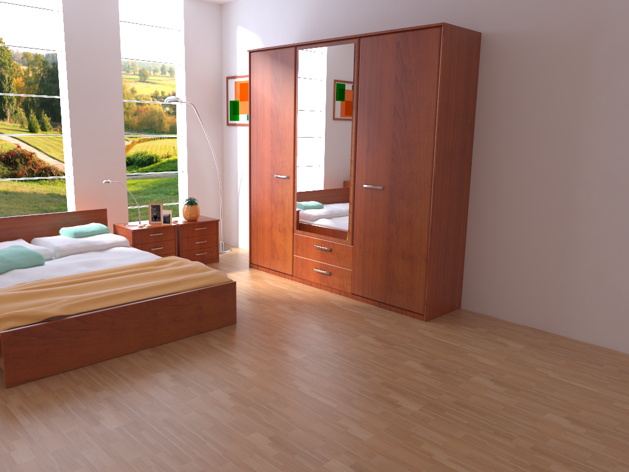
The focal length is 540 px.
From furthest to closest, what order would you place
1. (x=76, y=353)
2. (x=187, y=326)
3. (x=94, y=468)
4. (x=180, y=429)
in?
(x=187, y=326) → (x=76, y=353) → (x=180, y=429) → (x=94, y=468)

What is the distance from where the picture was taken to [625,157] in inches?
127

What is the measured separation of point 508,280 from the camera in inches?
151

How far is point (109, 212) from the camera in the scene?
527 cm

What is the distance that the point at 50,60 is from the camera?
21.6 ft

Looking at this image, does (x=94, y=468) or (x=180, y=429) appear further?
(x=180, y=429)

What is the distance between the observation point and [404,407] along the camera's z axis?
264 cm

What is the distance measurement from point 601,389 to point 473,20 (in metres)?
2.52

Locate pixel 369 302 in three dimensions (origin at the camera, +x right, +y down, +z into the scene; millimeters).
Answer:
(422, 512, 4182)

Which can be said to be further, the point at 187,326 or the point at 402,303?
the point at 402,303

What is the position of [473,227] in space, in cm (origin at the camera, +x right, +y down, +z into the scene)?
(116, -6, 399)

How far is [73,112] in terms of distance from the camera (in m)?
4.90

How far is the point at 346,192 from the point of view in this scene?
13.8 feet

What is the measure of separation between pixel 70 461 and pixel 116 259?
2202mm

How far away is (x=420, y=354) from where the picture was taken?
3.26 m

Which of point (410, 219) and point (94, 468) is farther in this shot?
point (410, 219)

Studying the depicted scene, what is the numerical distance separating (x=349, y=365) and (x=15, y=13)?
5851 mm

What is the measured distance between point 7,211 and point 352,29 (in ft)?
15.4

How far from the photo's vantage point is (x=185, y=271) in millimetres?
3739

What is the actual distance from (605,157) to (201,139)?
398cm

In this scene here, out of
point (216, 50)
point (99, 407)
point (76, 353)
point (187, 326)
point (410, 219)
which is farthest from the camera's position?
point (216, 50)

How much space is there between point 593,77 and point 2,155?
6203mm

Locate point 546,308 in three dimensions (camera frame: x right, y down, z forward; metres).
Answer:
(1.56, 0.49, 3.67)
